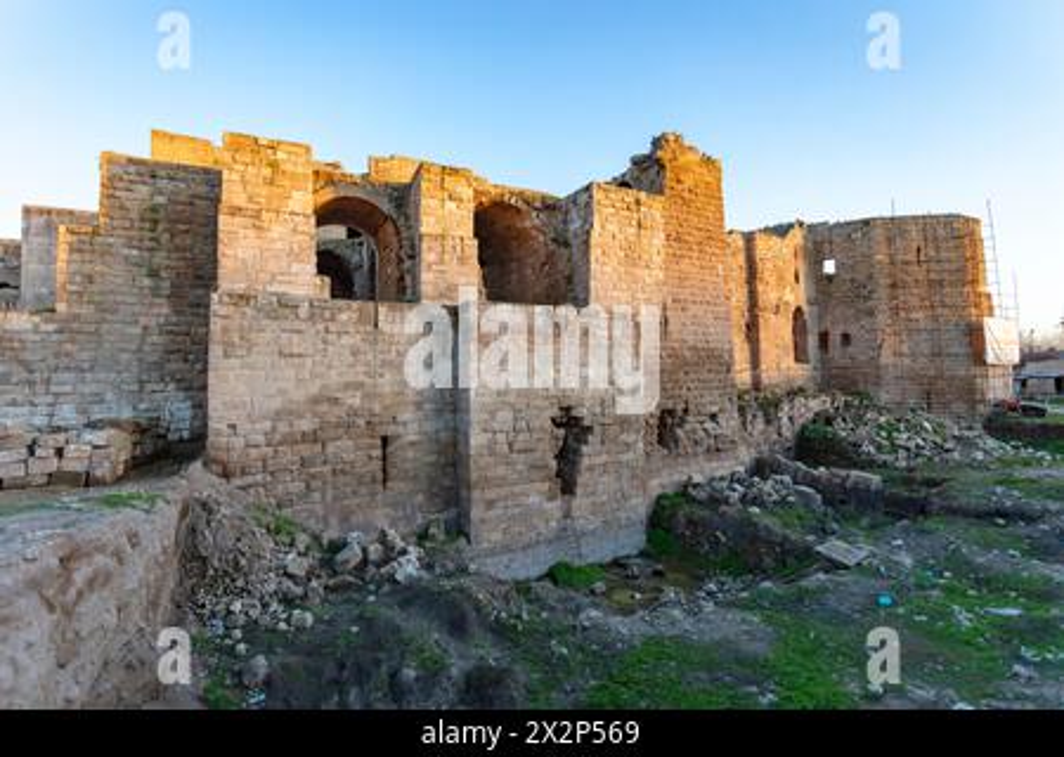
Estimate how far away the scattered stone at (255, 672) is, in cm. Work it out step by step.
Edges: (256, 654), (256, 687)
Real span ≈ 25.3 cm
Span in pixels = 687 - 654 = 33 px
Focal length ≈ 540 px
Distance = focal length * real span / span in pixels = 540 * 25.3 / 33 = 414.0 cm
